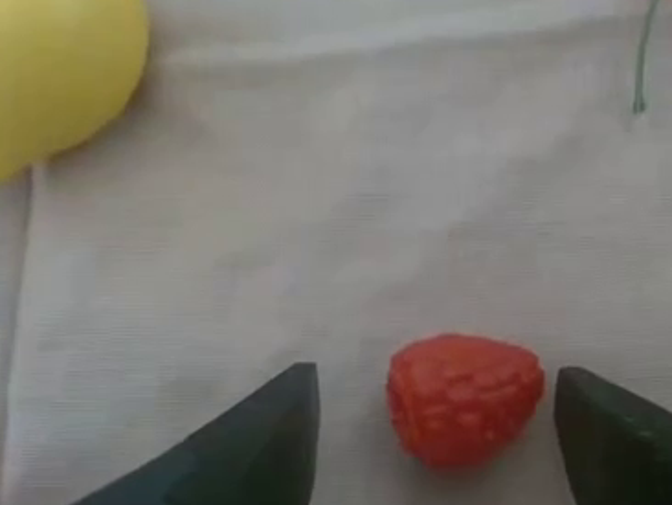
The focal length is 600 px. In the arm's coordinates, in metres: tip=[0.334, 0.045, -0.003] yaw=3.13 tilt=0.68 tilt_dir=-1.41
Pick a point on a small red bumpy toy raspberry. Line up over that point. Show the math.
Small red bumpy toy raspberry: at (465, 397)
Spot straight below the gripper: (443, 404)
Offset right in the image ≈ 0.004 m
Offset up in the image ≈ 0.001 m
Image right, in the arm's axes = (cos(yaw), sin(yaw)) = (cos(3.13), sin(3.13)) = (-1.000, 0.012)
Image up, in the arm's axes = (-sin(yaw), cos(yaw)) = (-0.012, -1.000)
Move = offset right * image right + offset up * image up = 0.004 * (-1.000, 0.012) + 0.001 * (-0.012, -1.000) = (-0.004, -0.001) m
Target = tip + move = (0.334, 0.045) + (-0.004, -0.001) = (0.330, 0.044) m
Distance to move = sqrt((-0.004)^2 + (-0.001)^2) = 0.004 m
Lined up already (within 0.02 m)? 0.004 < 0.02, so yes
